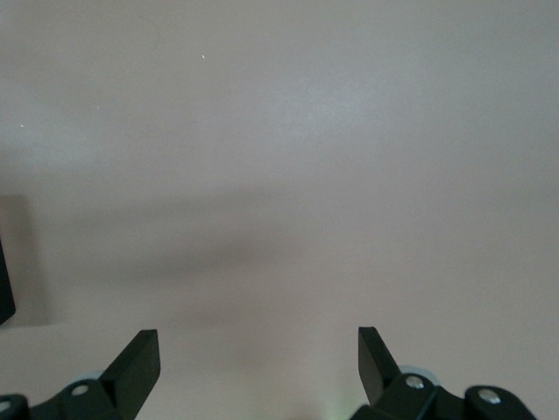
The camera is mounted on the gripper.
What's the depth of the point at <392, 259> in this frame?
Its depth is about 62.4 cm.

Let me know the depth of the point at <194, 309>.
That's 64.3 cm.

Is the distance from the camera to the point at <297, 176> smaller than the distance from the camera to the point at <407, 388>?
no

depth from camera for the point at <153, 219>
Approximately 60.9 cm.

